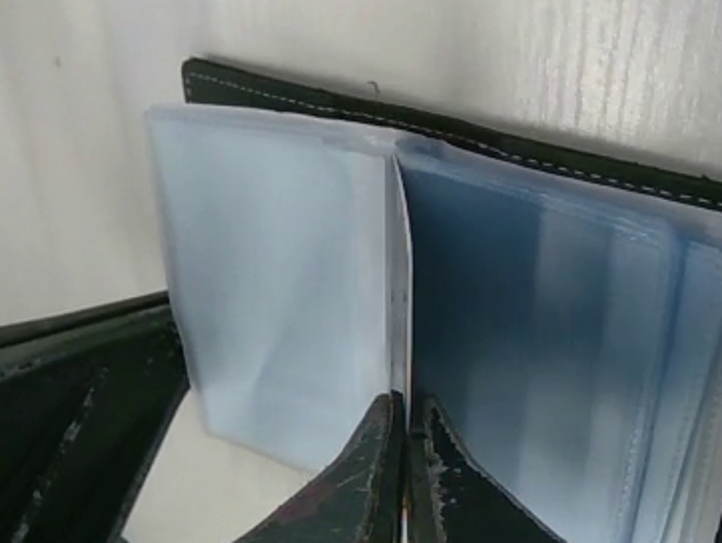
> From the viewpoint of this shot, is point column 76, row 200 under 400 millimeters away? Return JSON.
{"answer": true}
> which one closer to camera, point column 134, row 392 or point column 72, row 166? Return JSON.
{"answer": "point column 134, row 392"}
> I need to know which is nearer the camera, point column 499, row 210 or point column 38, row 514. Return JSON.
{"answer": "point column 499, row 210"}
> What's the camera depth reading for point column 643, row 272, in millimeters? Return JSON.
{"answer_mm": 125}
